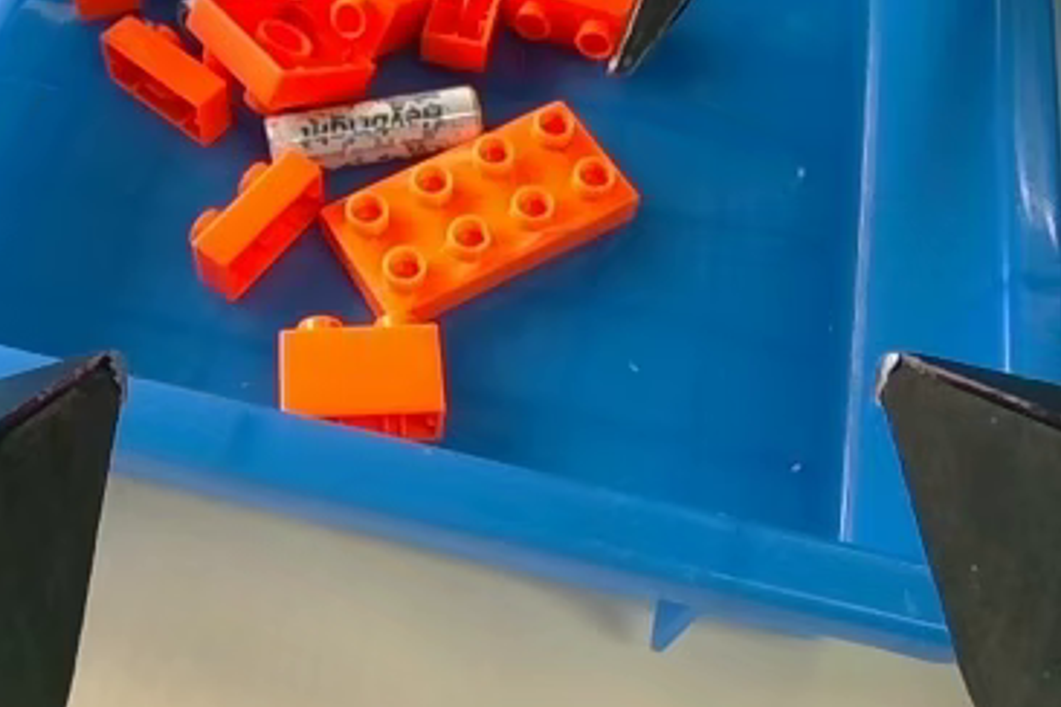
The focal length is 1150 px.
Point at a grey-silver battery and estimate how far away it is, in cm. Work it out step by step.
Location: (395, 128)
Opposite edges: (271, 147), (480, 115)
Size in the image = √((480 - 271)² + (147 - 115)²) = 211 px
True size ≈ 4.2 cm
Depth = focal length × true size / size in the image = 1150 × 4.2 / 211 = 22.9 cm
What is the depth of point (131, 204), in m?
0.23
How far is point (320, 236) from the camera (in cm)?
22.7
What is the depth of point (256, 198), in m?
0.22
